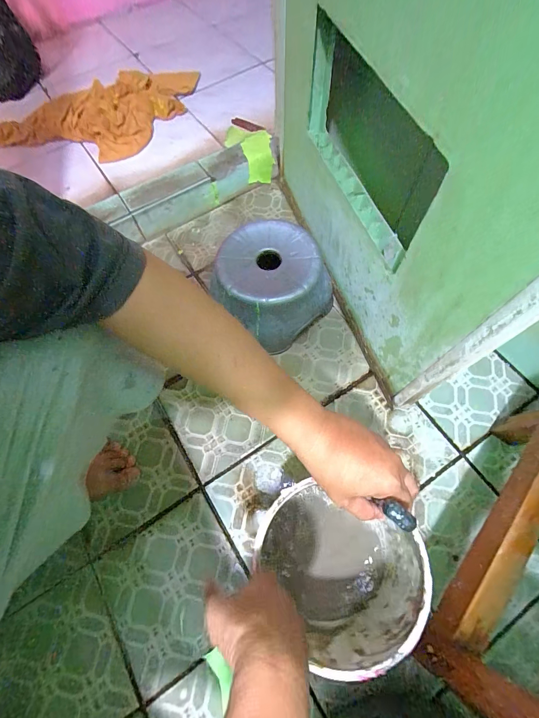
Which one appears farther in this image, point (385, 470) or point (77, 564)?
point (77, 564)

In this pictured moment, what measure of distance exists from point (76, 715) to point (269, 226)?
806mm

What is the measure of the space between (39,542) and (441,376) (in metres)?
0.513

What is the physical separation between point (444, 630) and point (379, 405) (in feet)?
1.071

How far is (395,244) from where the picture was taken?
1.500 feet

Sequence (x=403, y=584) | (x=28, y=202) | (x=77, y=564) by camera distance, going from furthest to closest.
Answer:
(x=77, y=564)
(x=403, y=584)
(x=28, y=202)

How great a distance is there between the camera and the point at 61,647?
468 mm

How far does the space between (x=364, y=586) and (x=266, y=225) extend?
619 mm

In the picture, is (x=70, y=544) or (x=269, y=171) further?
(x=269, y=171)

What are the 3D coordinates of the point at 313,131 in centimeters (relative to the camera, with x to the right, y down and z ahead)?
(8.3, -42.7, 59.0)

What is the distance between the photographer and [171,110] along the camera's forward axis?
1.049 meters

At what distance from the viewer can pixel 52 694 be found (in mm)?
444

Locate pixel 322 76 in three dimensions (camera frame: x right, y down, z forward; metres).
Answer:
(0.088, -0.474, 0.528)

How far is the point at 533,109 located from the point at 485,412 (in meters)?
0.505

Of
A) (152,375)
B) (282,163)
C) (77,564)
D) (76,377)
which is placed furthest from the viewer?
(282,163)

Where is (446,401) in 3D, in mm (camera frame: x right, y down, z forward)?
(333, 79, 591)

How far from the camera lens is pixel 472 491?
51.6cm

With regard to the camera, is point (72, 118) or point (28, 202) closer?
point (28, 202)

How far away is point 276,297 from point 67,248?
1.168 ft

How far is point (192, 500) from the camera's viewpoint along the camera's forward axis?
1.762 feet

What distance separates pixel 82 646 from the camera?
46.8cm

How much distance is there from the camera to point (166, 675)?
0.446m

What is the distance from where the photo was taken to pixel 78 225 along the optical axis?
8.66 inches
